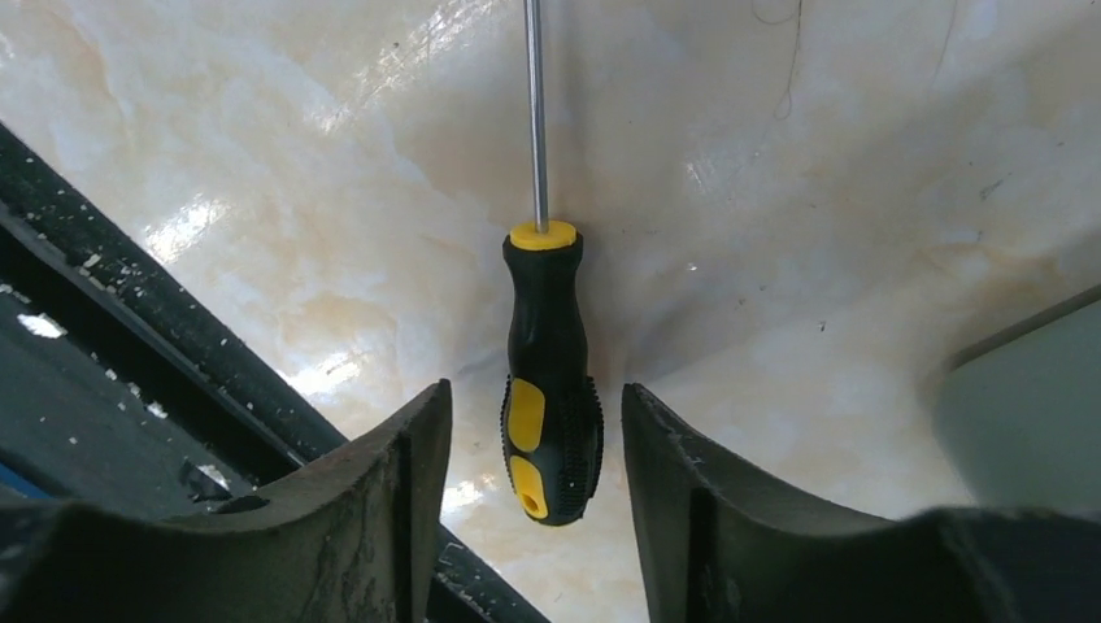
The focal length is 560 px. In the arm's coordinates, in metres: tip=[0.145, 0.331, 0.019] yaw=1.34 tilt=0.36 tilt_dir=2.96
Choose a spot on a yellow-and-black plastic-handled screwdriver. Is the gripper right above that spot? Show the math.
Yellow-and-black plastic-handled screwdriver: at (552, 421)
Spot straight below the gripper: (536, 392)
Offset right in the image ≈ 0.005 m
Offset up in the image ≈ 0.002 m
Image right, in the arm's axes = (cos(yaw), sin(yaw)) = (cos(1.34), sin(1.34)) = (0.229, 0.973)
Image up, in the arm's axes = (-sin(yaw), cos(yaw)) = (-0.973, 0.229)
Move = offset right × image right + offset up × image up = 0.005 × (0.229, 0.973) + 0.002 × (-0.973, 0.229) = (-0.001, 0.005) m
Target = tip + move = (0.145, 0.331) + (-0.001, 0.005) = (0.144, 0.336) m
Length of the move = √((-0.001)² + 0.005²) = 0.005 m
Lined up (within 0.02 m)? 0.005 < 0.02, so yes
